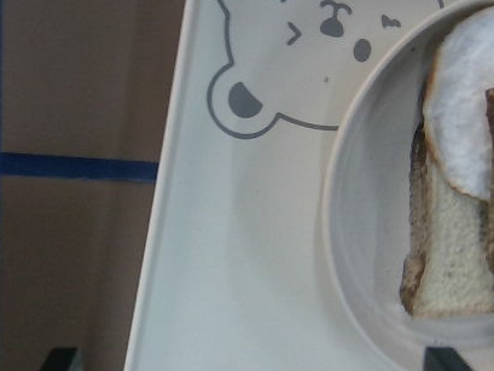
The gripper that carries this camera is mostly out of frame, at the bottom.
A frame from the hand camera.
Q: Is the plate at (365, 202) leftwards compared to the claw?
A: No.
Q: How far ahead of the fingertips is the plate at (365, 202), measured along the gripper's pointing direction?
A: Roughly 12.3 centimetres.
